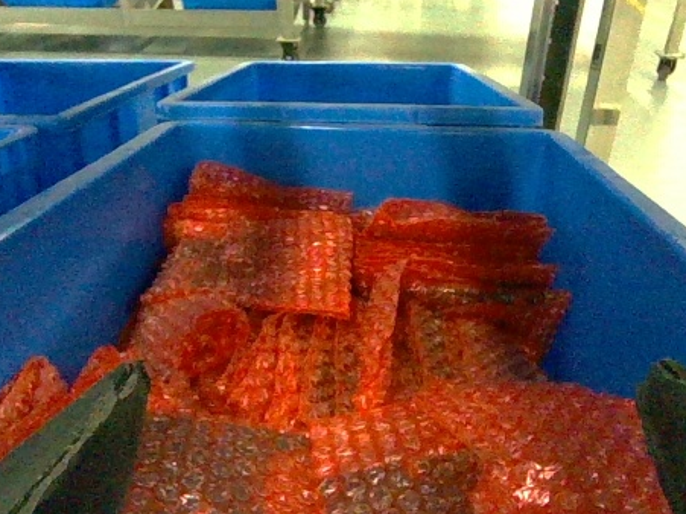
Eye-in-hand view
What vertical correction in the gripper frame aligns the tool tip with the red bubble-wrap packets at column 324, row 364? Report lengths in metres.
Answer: For the arm to point straight at the red bubble-wrap packets at column 324, row 364, its up/down shift in gripper coordinates is 0.164 metres down.
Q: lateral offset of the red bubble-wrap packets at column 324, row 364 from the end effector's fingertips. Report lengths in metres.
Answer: The lateral shift required before the jaws line up with the red bubble-wrap packets at column 324, row 364 is 0.018 metres to the left.
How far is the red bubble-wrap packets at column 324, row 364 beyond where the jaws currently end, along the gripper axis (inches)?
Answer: Depth-wise, along the approach, the red bubble-wrap packets at column 324, row 364 lies in front of the fingers by 7.4 inches.
